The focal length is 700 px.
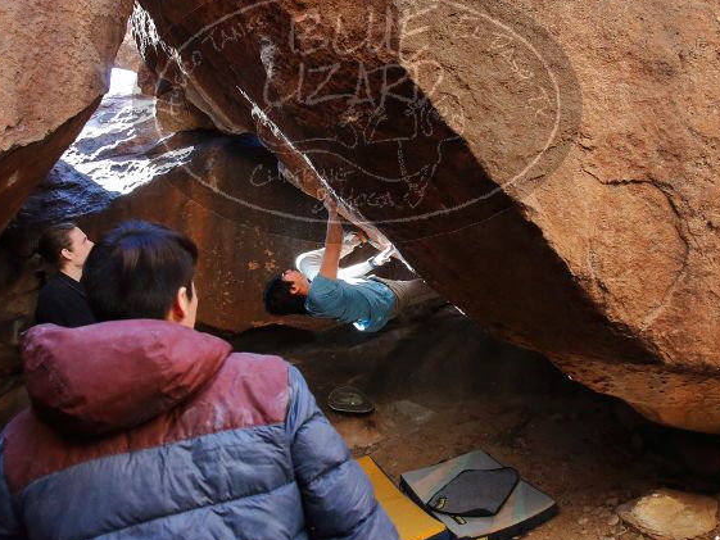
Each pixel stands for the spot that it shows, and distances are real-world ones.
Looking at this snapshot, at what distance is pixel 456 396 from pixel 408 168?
178 centimetres

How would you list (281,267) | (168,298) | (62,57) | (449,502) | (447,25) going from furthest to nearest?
(281,267) > (449,502) > (62,57) > (447,25) > (168,298)

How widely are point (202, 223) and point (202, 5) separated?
166 centimetres

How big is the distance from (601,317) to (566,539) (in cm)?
90

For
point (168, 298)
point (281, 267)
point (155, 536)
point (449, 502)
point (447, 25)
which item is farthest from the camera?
point (281, 267)

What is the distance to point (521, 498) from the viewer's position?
7.94 ft

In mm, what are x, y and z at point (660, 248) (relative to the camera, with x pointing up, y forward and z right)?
(53, 1684, 721)

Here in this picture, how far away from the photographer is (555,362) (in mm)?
2142

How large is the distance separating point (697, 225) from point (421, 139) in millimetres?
701

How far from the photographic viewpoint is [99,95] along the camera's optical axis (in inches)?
85.9

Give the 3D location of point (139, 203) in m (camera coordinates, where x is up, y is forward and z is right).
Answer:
(0.35, 3.68, -1.17)

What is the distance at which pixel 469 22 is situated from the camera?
5.10 feet

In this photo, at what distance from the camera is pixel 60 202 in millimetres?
3631

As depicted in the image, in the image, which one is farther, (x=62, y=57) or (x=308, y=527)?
(x=62, y=57)

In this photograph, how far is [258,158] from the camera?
12.7ft

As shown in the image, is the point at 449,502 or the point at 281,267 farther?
the point at 281,267

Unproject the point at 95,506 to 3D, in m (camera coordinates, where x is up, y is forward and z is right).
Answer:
(-0.30, 0.89, -0.33)

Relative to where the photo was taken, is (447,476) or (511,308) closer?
(511,308)

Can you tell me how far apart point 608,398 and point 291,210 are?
1.93 m

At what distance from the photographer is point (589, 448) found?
2.65m

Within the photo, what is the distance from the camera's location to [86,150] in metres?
4.01

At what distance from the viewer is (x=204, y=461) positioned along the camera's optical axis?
0.92 meters

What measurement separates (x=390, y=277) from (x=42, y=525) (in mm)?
3035
